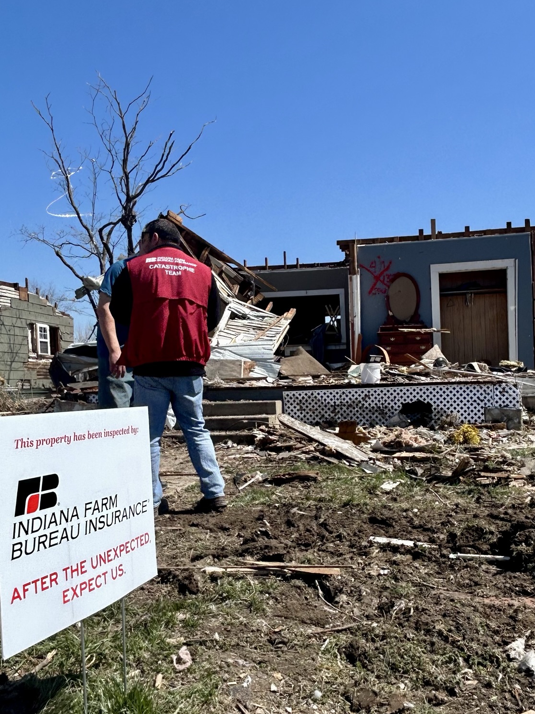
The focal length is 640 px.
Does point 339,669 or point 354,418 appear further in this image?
point 354,418

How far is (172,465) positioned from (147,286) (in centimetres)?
383

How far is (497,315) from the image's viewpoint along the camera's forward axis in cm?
1723

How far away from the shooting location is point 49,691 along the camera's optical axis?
2514mm

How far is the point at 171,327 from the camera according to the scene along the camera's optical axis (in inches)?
190

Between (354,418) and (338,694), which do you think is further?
(354,418)

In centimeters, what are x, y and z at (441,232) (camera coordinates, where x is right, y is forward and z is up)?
(466, 1720, 332)

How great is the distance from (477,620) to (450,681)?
1.99ft

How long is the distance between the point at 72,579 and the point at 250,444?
7.37 meters

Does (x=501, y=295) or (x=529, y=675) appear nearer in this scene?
(x=529, y=675)

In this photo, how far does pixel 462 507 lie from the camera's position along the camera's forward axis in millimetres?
5492

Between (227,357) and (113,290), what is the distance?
8536mm

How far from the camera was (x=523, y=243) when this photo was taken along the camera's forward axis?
16.6m

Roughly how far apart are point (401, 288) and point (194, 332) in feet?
43.4

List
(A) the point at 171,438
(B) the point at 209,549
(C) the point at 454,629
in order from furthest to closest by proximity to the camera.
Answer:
(A) the point at 171,438, (B) the point at 209,549, (C) the point at 454,629

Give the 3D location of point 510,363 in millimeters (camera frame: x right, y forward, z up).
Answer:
(5819, 15179, -163)

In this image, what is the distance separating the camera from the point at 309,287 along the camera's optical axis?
20785mm

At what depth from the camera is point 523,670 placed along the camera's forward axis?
2.71 metres

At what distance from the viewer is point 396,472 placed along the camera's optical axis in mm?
7311

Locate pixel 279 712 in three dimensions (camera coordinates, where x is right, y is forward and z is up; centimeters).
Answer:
(5, 242, -137)

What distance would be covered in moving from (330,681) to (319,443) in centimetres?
613

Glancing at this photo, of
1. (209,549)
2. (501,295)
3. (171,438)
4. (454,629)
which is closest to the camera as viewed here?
(454,629)

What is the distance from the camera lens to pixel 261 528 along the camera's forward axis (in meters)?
4.79
